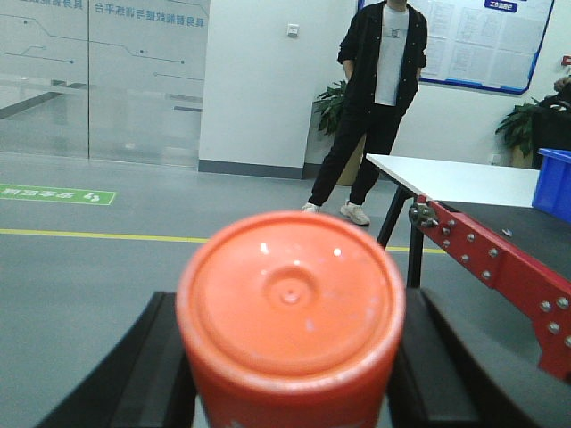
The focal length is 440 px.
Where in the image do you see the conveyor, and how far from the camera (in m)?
(517,227), 0.965 m

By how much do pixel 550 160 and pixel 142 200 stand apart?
2.64m

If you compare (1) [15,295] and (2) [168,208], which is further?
(2) [168,208]

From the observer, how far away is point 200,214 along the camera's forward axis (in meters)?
3.01

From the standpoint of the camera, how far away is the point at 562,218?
1068mm

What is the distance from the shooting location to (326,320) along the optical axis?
0.268 feet

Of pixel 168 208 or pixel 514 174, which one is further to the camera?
pixel 168 208

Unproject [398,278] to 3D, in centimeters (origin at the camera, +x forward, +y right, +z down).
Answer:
(8.9, 2.3, 1.6)

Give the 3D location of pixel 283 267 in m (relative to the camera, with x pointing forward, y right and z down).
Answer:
(0.090, 0.000, 0.014)

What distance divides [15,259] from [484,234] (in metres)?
2.08

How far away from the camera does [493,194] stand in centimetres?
120.8

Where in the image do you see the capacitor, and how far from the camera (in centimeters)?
[290, 308], 8.4 centimeters

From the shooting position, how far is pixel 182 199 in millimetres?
3265

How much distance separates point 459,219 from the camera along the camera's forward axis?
98.0 cm

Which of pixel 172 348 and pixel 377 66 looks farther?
pixel 377 66

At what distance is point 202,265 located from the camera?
0.09m

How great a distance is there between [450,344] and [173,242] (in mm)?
2533

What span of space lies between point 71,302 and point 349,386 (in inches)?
78.62

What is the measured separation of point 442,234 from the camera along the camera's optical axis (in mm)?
1034
